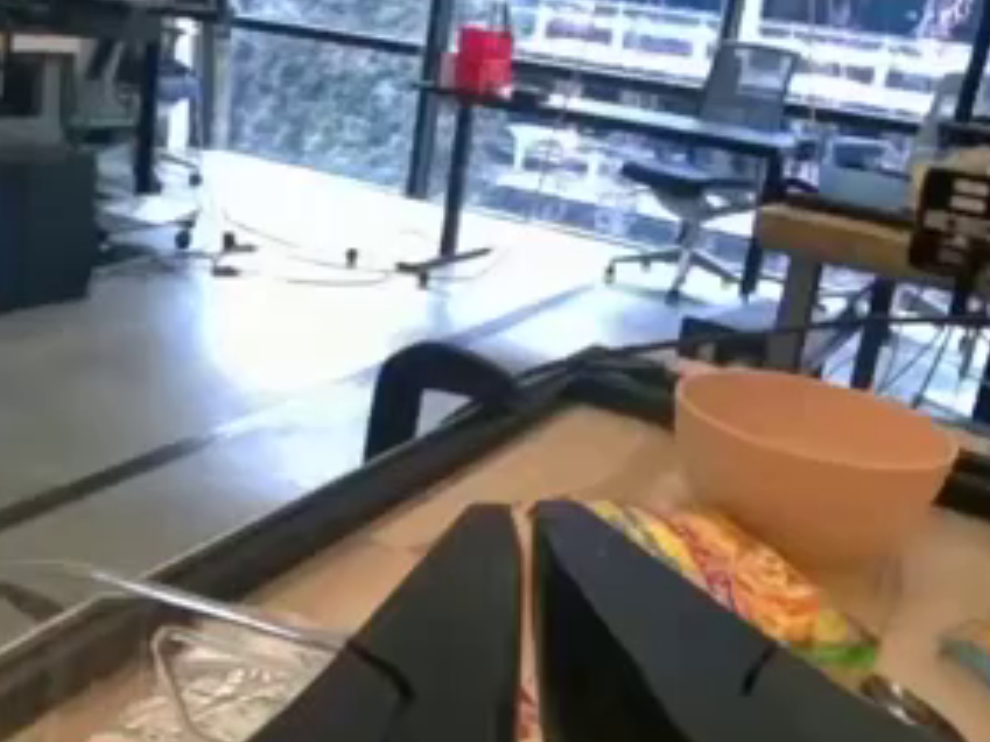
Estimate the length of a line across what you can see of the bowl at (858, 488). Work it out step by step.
Physical size ~ 13.4 cm
Edges: (676, 421), (925, 514)
Size in pixels = sqrt((925 - 676)**2 + (514 - 421)**2) = 266 px
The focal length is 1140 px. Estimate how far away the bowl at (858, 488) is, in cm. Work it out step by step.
Depth = focal length * physical size / size in pixels = 1140 * 13.4 / 266 = 57.4 cm
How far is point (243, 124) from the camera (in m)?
5.760
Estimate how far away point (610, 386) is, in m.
0.829
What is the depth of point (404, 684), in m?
0.069
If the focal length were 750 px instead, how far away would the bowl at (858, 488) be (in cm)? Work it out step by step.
Depth = focal length * physical size / size in pixels = 750 * 13.4 / 266 = 37.8 cm
